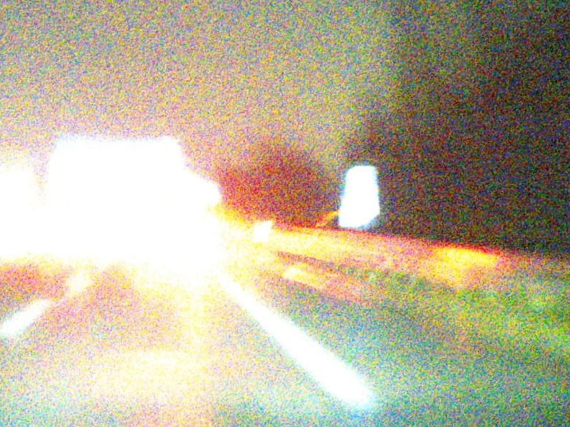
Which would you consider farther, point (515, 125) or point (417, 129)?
point (417, 129)

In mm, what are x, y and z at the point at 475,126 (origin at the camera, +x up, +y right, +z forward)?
(2121, 4831, 30265)

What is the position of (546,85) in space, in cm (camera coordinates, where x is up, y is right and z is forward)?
(266, 566, 2589)

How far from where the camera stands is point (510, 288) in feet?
59.0

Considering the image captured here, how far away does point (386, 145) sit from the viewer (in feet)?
129

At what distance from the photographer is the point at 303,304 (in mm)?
39390

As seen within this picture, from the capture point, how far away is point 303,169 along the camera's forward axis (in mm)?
39580

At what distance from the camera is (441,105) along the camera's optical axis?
3931 cm

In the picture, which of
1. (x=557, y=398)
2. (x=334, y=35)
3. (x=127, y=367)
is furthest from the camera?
(x=334, y=35)

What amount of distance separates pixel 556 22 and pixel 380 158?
14100mm

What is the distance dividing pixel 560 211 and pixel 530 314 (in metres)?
10.1

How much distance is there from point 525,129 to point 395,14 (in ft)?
33.8

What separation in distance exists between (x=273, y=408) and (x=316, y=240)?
30293 mm

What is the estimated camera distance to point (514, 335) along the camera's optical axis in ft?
53.9

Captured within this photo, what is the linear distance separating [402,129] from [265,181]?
486 centimetres

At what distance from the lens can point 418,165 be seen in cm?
3938

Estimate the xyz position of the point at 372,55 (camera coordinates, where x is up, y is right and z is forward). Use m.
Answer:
(5.03, 2.89, 39.18)

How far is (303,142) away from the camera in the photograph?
39.5 meters

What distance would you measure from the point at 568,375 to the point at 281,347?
3783 millimetres

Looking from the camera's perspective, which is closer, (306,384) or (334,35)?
(306,384)

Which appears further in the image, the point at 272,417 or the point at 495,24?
the point at 495,24

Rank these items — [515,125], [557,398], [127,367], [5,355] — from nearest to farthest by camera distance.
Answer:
1. [557,398]
2. [127,367]
3. [5,355]
4. [515,125]

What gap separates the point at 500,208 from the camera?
29491mm
